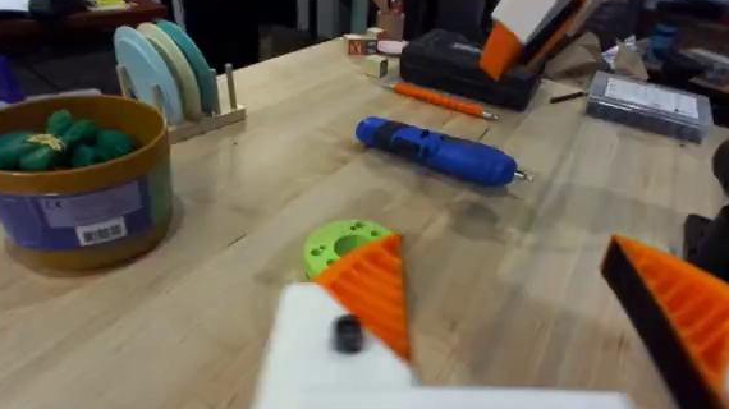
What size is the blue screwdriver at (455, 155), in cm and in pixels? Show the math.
Actual size ~ 23.1 cm
Edge pixels: (357, 126), (532, 179)
Size in pixels = sqrt((532 - 357)**2 + (179 - 126)**2) = 183 px
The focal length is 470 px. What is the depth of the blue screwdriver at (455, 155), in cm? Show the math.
Distance from the camera = focal length * actual size / size in pixels = 470 * 23.1 / 183 = 59.3 cm
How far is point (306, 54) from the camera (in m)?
0.89
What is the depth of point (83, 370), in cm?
30.7
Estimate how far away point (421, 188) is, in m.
0.54
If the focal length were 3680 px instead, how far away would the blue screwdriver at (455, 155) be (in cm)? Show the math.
Distance from the camera = focal length * actual size / size in pixels = 3680 * 23.1 / 183 = 464.5 cm
